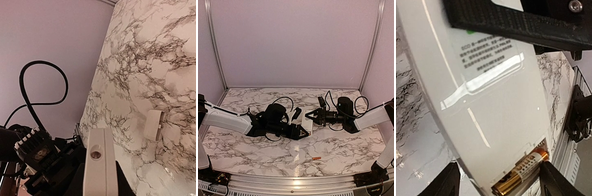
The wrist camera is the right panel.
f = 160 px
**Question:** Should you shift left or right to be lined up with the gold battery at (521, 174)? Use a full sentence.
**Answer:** Compared with the jaws, the gold battery at (521, 174) is off to the right.

